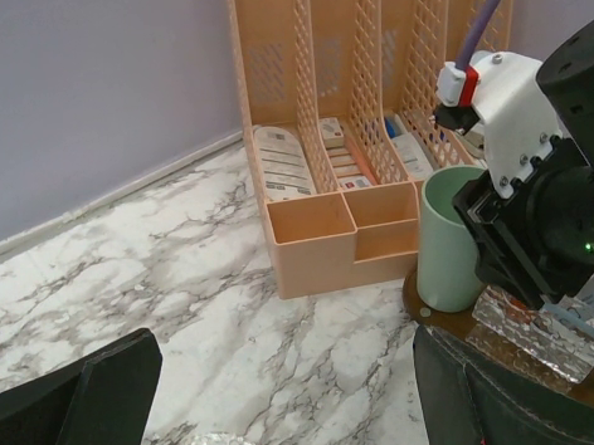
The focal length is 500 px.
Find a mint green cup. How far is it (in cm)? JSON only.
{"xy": [448, 285], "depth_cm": 46.1}
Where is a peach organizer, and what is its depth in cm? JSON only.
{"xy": [347, 44], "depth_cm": 66.3}
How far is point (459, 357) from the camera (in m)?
0.11
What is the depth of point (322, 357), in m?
0.50
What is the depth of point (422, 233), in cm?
44.7
